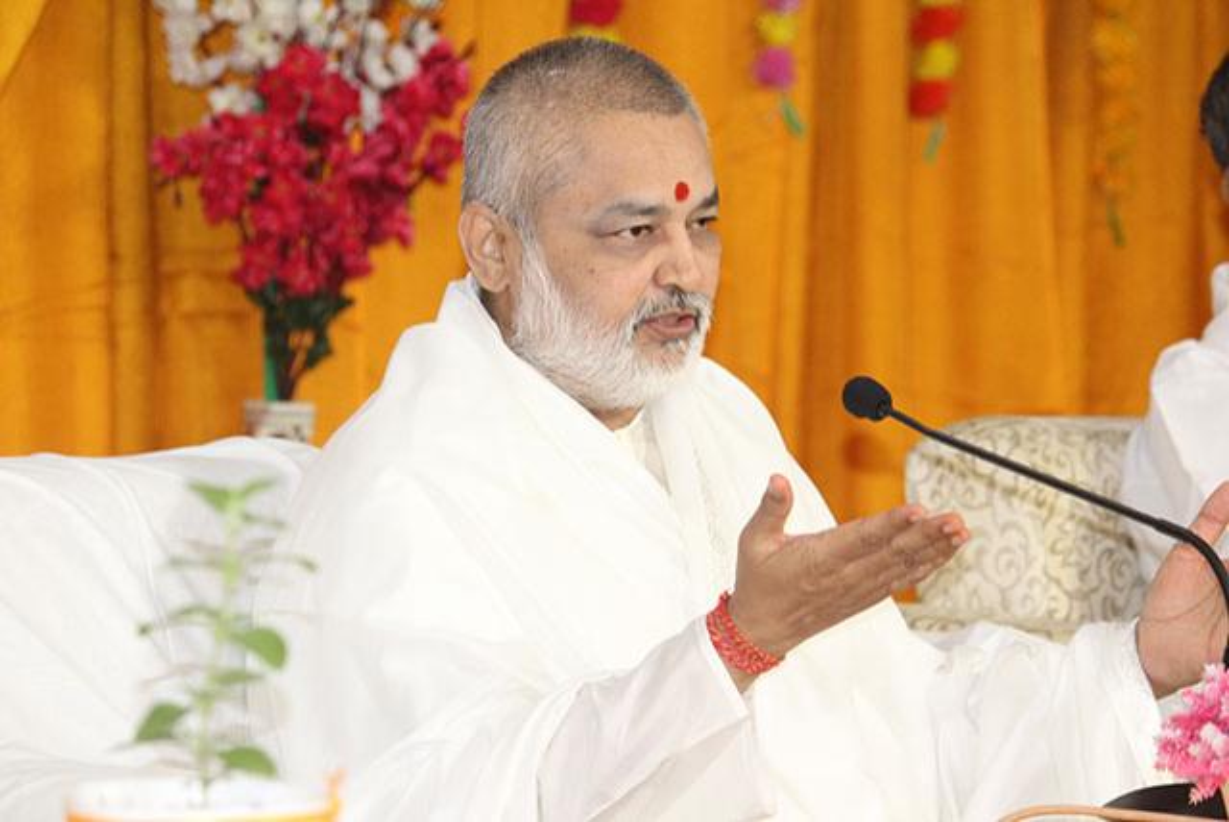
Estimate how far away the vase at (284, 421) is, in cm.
584.9
